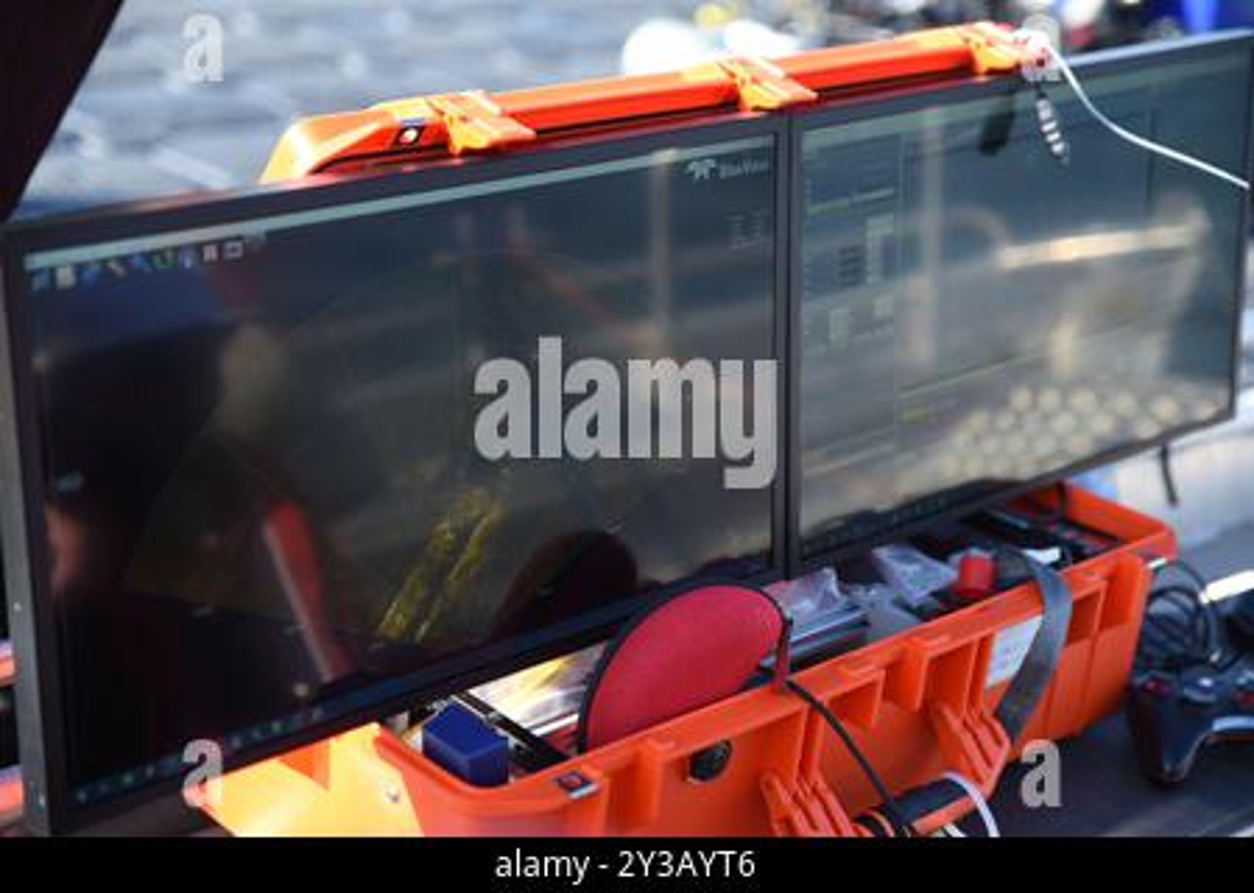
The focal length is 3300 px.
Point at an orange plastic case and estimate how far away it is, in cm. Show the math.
Pixel: (763, 732)
Opposite edges: (235, 833), (1132, 648)
Size in the image = √((1132 − 235)² + (833 − 648)²) = 916 px
Real size ≈ 68.8 cm
Distance = focal length × real size / size in the image = 3300 × 68.8 / 916 = 247.9 cm
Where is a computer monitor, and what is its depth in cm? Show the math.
Pixel: (1009, 288)
Opposite edges: (791, 484), (1249, 76)
Size in the image = √((1249 − 791)² + (484 − 76)²) = 613 px
Real size ≈ 49.7 cm
Distance = focal length × real size / size in the image = 3300 × 49.7 / 613 = 267.6 cm
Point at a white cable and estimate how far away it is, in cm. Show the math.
Pixel: (1132, 135)
Opposite edges: (1031, 43), (1247, 191)
Size in the image = √((1247 − 1031)² + (191 − 43)²) = 262 px
Real size ≈ 21.2 cm
Distance = focal length × real size / size in the image = 3300 × 21.2 / 262 = 267.0 cm
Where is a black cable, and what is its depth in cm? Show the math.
Pixel: (858, 757)
Opposite edges: (794, 679), (911, 835)
Size in the image = √((911 − 794)² + (835 − 679)²) = 195 px
Real size ≈ 14.8 cm
Distance = focal length × real size / size in the image = 3300 × 14.8 / 195 = 250.5 cm
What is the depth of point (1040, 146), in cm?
266.0
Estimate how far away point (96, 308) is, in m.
2.148
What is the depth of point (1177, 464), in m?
3.100
